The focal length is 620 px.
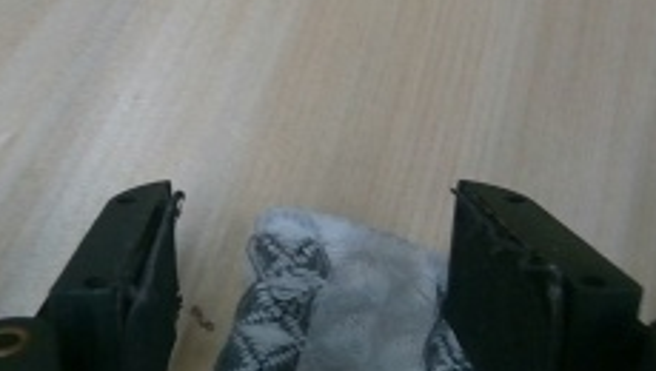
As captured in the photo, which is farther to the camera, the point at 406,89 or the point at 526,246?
the point at 406,89

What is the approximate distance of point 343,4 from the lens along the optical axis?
13.7 centimetres

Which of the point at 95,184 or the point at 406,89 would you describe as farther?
the point at 406,89

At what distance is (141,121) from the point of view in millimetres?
119

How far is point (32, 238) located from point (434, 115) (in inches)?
3.31

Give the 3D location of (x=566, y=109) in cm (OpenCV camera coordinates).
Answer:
(5.2, -1.7, 14.1)

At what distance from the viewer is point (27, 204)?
0.360ft

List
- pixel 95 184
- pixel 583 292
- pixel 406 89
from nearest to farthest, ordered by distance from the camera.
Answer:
pixel 583 292 → pixel 95 184 → pixel 406 89

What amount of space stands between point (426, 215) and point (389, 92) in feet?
0.090

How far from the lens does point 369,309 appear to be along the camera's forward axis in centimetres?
10.8

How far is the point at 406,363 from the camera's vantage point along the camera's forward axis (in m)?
0.109

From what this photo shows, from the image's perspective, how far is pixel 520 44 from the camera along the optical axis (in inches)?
5.66

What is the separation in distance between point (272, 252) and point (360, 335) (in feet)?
0.068

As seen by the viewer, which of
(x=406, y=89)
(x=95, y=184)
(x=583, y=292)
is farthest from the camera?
(x=406, y=89)

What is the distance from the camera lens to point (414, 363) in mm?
109

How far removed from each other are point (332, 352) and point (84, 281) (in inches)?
1.91

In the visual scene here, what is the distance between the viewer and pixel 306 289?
106 mm

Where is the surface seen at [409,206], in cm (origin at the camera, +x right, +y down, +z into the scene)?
(1.6, 0.4, 12.6)

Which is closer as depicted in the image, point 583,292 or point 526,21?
point 583,292

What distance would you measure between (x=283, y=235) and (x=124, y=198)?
0.031m

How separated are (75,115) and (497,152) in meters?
0.087

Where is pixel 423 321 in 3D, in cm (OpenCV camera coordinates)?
(1.6, 2.4, 11.1)

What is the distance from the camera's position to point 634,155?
0.462 ft
